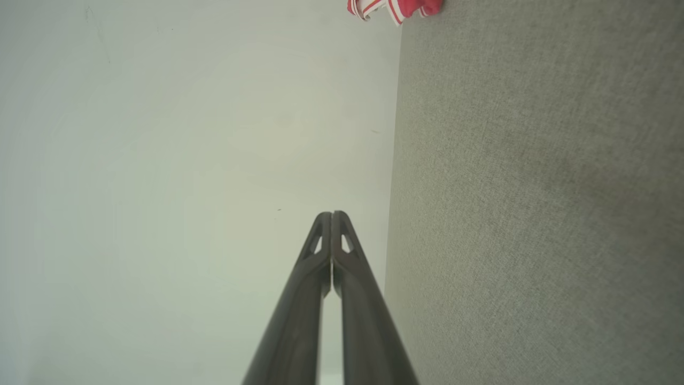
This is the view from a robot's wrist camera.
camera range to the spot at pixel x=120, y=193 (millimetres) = 420
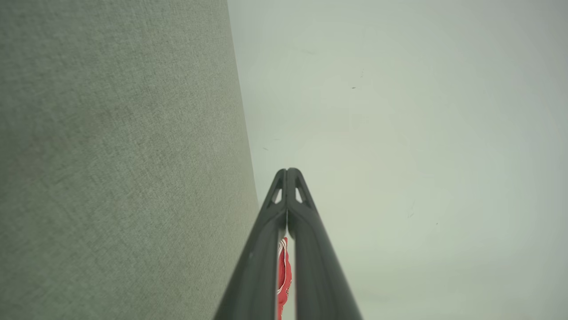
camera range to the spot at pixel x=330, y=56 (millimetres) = 458
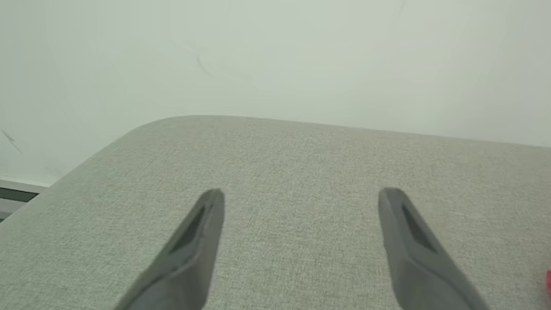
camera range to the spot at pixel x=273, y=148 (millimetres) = 424
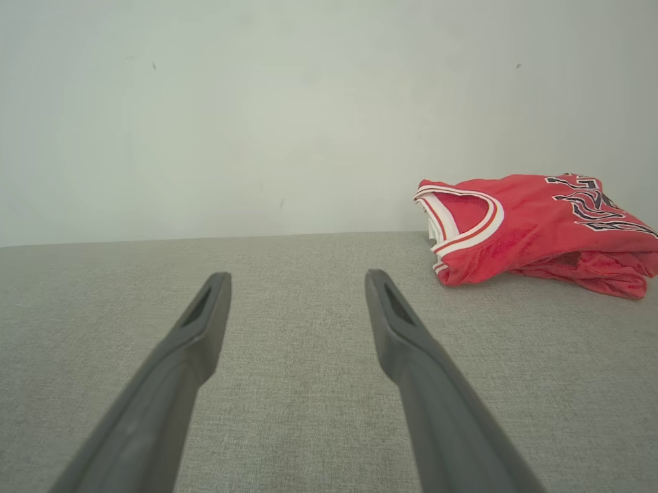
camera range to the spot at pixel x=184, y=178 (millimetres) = 638
